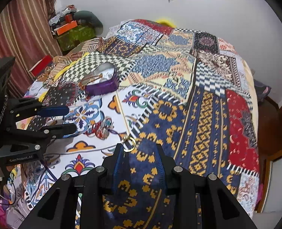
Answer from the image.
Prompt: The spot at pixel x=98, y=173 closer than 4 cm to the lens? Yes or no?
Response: no

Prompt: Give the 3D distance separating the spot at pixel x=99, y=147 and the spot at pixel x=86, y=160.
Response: 2.7 cm

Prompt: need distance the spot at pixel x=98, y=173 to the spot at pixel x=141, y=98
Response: 15.4 cm

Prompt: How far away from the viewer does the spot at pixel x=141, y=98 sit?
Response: 20.3 cm

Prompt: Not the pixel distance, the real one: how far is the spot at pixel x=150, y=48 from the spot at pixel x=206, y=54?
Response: 27.2 cm

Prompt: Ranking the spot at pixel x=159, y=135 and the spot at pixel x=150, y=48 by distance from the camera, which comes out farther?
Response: the spot at pixel x=150, y=48

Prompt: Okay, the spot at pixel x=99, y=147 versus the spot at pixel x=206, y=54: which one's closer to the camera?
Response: the spot at pixel x=99, y=147

